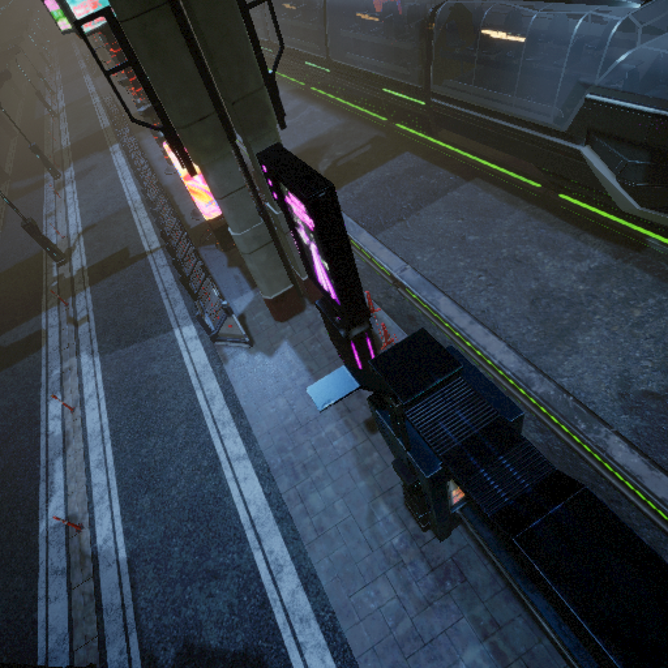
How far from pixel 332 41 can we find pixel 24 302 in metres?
19.9

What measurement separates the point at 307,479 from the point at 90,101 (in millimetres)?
45389

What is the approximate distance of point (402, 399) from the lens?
641cm

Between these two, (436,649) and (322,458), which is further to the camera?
(322,458)

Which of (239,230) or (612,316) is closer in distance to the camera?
(239,230)

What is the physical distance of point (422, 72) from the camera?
1713cm

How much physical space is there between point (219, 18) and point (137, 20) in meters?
1.52

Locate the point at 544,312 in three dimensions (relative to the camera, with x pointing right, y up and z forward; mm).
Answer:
(6117, 674, 12702)

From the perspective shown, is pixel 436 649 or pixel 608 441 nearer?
pixel 436 649

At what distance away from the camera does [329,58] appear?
21.7 meters

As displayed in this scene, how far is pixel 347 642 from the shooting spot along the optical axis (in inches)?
316

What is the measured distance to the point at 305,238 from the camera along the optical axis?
850cm

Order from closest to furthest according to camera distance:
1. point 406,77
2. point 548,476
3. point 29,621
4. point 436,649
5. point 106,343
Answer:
point 548,476
point 436,649
point 29,621
point 106,343
point 406,77

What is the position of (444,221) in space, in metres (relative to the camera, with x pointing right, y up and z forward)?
(4.21, 4.41, 16.27)

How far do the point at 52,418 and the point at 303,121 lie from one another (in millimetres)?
21311

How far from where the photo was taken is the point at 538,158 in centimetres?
1390

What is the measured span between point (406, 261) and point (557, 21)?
8.42 m

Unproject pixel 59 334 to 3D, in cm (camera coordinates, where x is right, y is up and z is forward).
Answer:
(-1099, -1, 1593)

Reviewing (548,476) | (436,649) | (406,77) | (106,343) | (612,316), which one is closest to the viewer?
(548,476)

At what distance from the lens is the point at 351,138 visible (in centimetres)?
2228

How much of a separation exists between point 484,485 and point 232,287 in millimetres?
11552

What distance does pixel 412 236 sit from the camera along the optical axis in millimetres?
16136

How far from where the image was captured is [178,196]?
819 inches
